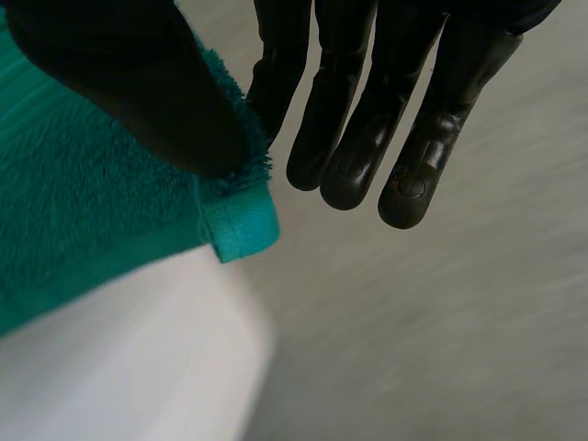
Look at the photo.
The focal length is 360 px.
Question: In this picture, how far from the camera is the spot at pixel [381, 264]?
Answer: about 55.0 cm

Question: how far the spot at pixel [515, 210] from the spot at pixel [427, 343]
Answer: about 23.1 cm

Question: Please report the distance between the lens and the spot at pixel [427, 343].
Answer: about 54.1 cm

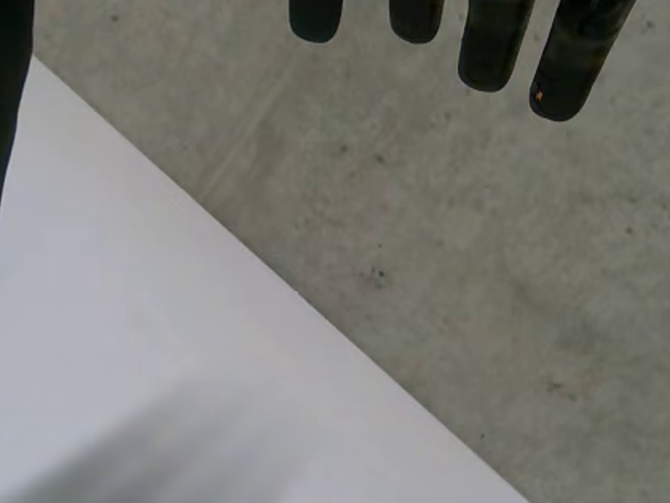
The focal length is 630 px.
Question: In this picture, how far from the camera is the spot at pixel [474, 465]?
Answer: about 63.1 cm

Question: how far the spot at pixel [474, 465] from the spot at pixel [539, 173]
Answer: about 29.2 cm

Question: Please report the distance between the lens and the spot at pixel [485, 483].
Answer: about 61.7 cm

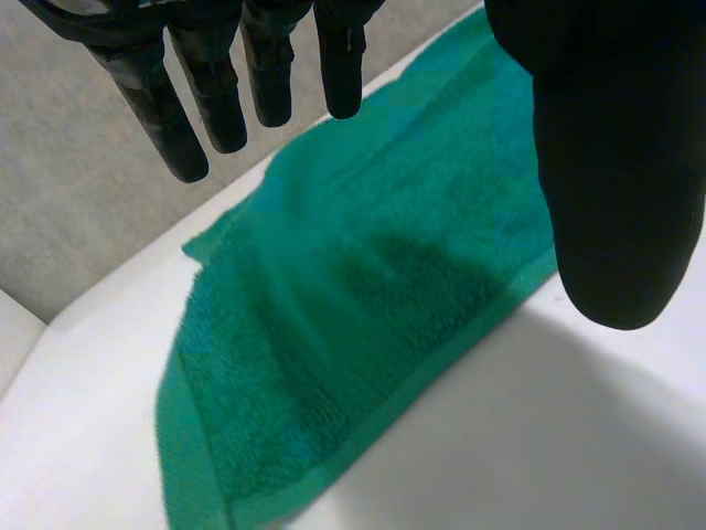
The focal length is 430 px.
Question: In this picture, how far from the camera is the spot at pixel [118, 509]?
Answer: about 21.7 cm

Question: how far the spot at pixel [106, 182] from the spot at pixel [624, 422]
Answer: about 64.6 cm

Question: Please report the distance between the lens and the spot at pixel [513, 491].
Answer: about 14.0 cm

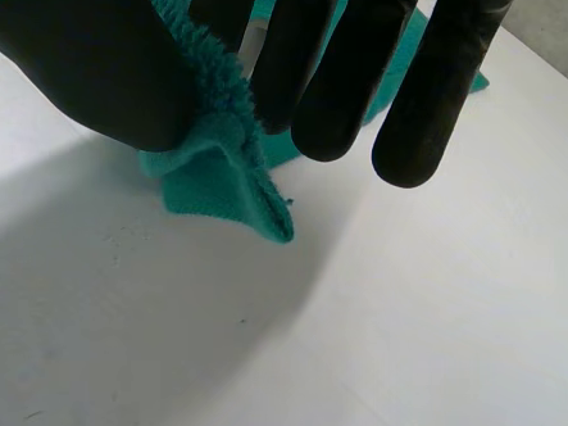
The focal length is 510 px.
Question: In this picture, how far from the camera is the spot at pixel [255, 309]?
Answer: about 24.5 cm

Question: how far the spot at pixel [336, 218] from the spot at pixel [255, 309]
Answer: about 8.0 cm

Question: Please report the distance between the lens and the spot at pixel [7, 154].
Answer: about 22.9 cm

